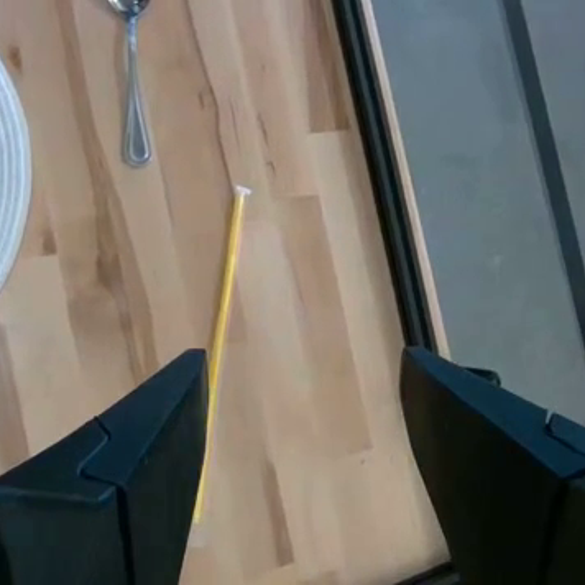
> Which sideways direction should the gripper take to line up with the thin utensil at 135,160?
Left
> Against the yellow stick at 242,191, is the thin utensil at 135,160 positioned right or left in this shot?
Left
